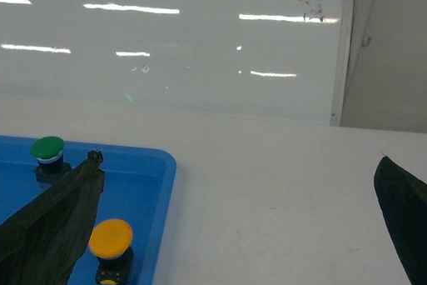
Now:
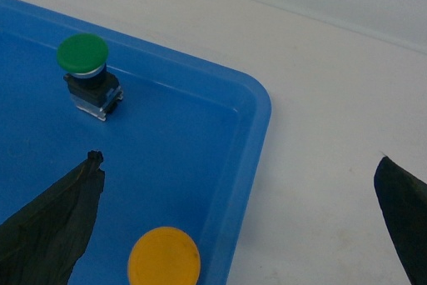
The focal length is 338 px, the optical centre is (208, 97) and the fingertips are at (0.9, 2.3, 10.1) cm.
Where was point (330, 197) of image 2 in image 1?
[226, 213]
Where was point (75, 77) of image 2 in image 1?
[42, 164]
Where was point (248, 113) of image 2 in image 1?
[161, 172]
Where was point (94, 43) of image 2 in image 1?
[54, 138]
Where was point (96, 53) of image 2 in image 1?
[56, 143]
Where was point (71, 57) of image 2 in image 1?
[40, 148]
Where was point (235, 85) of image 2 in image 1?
[150, 157]
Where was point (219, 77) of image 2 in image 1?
[139, 154]
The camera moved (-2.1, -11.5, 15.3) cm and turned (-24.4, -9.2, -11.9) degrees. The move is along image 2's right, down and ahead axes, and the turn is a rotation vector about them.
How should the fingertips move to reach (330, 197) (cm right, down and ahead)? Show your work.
In image 1: (226, 213)
Lens distortion: small
With the camera's turn undone = (226, 213) rotated by (24.4, 9.2, 11.9) degrees = (270, 73)
Parallax in y = 73 - 197 = -124 px
Pixels from centre = 73 - 97 = -24 px
Depth = (focal length · move down - pixels from centre · move ahead) / parallax = (338 · (-11.5) - (-24) · 15.3) / (-124) = (-3887 - (-367.2)) / (-124) = -3519.8 / (-124) = 28.4 cm
Right of the camera = (x - centre x) · depth / focal length = (330 - 208) · 28.4 / 338 = 10.3 cm
Down from the camera = (y - centre y) · depth / focal length = (197 - 97) · 28.4 / 338 = 8.4 cm
From the fingertips = (right, down, depth) - fingertips = (10.3, 8.4, 28.4) - (0.9, 2.3, 10.1) = (9.4, 6.1, 18.3) cm
Between the fingers? no
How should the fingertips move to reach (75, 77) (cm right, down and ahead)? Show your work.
In image 1: (42, 164)
Lens distortion: small
With the camera's turn undone = (42, 164) rotated by (24.4, 9.2, 11.9) degrees = (107, -10)
Parallax in y = -10 - 77 = -87 px
Pixels from centre = -10 - 97 = -107 px
Depth = (focal length · move down - pixels from centre · move ahead) / parallax = (338 · (-11.5) - (-107) · 15.3) / (-87) = (-3887 - (-1637.1)) / (-87) = -2249.9 / (-87) = 25.9 cm
Right of the camera = (x - centre x) · depth / focal length = (75 - 208) · 25.9 / 338 = -10.2 cm
Down from the camera = (y - centre y) · depth / focal length = (77 - 97) · 25.9 / 338 = -1.5 cm
From the fingertips = (right, down, depth) - fingertips = (-10.2, -1.5, 25.9) - (0.9, 2.3, 10.1) = (-11.1, -3.8, 15.8) cm
Between the fingers? no
